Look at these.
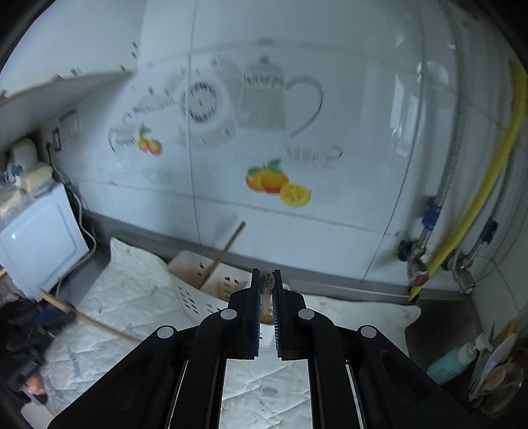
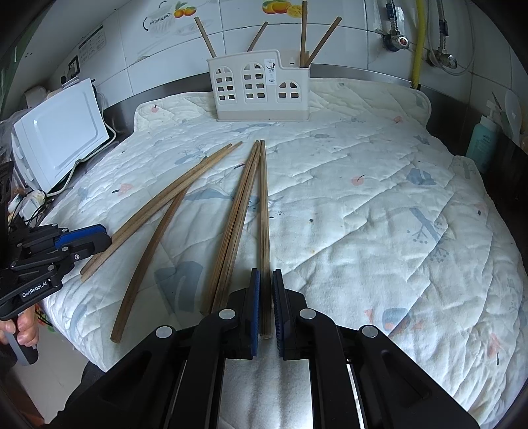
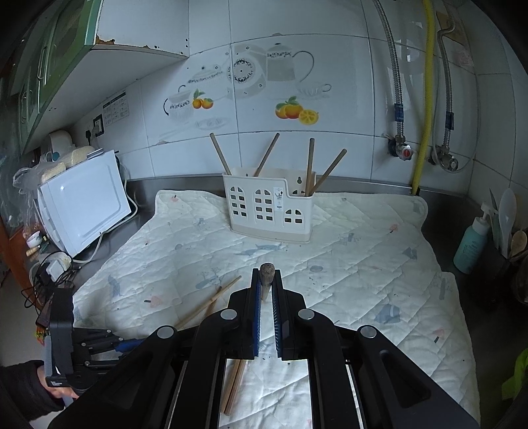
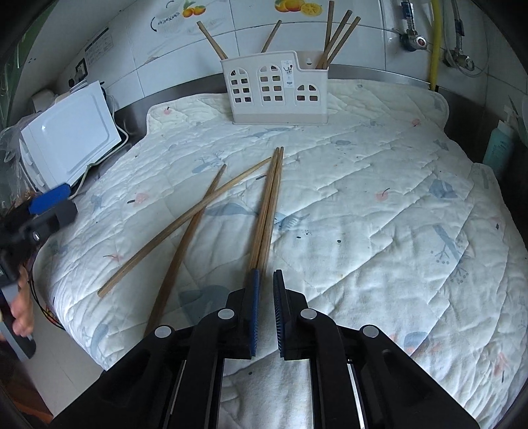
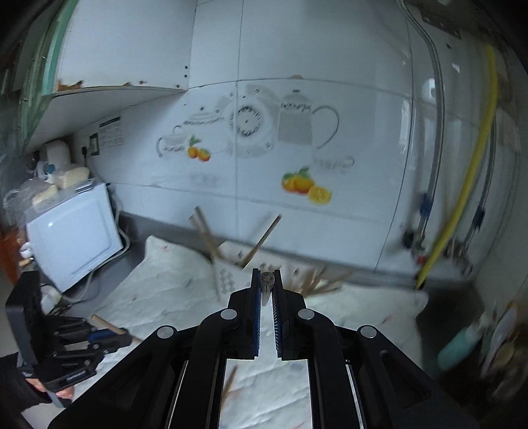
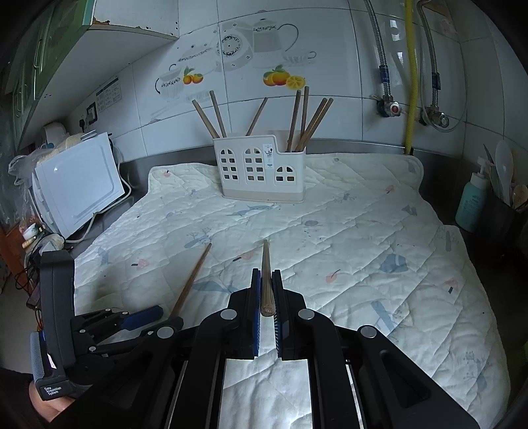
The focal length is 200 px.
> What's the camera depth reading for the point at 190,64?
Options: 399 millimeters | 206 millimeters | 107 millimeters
399 millimeters
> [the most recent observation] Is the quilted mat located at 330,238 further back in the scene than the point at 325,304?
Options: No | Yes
Yes
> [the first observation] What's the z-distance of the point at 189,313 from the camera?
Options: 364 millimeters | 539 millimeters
364 millimeters
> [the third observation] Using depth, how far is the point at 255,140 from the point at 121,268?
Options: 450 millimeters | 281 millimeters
450 millimeters
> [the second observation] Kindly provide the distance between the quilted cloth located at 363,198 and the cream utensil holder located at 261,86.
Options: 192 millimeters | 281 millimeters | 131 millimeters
281 millimeters
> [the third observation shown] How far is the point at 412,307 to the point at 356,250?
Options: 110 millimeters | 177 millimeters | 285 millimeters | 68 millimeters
177 millimeters
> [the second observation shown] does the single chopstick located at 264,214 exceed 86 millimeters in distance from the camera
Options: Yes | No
Yes
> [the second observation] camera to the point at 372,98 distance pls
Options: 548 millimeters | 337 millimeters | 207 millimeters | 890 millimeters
337 millimeters
